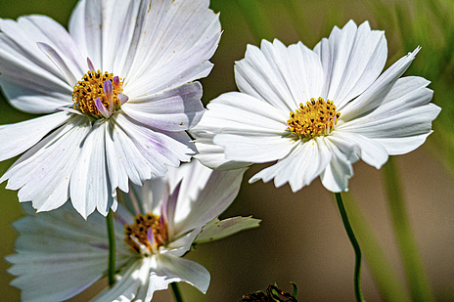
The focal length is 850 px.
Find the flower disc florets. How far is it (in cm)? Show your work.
Position in the image: (98, 94)
Edge pixels: (71, 94), (124, 95)
Span in the image = sqrt((124 - 71)**2 + (95 - 94)**2) = 53 px
Physical span ~ 1.5 cm
Distance from the camera = focal length * physical span / span in the image = 850 * 1.5 / 53 = 24.1 cm
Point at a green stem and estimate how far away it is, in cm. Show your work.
Position in the image: (111, 248)
Edge pixels: (110, 212), (112, 286)
Span in the image = sqrt((112 - 110)**2 + (286 - 212)**2) = 74 px
Physical span ~ 1.9 cm
Distance from the camera = focal length * physical span / span in the image = 850 * 1.9 / 74 = 21.8 cm
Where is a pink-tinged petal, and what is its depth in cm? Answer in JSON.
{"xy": [6, 137], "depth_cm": 23.8}
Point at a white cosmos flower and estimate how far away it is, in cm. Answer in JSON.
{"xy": [99, 94], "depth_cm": 23.9}
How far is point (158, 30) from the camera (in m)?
0.241
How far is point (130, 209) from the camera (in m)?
0.260
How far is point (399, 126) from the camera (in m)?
0.213
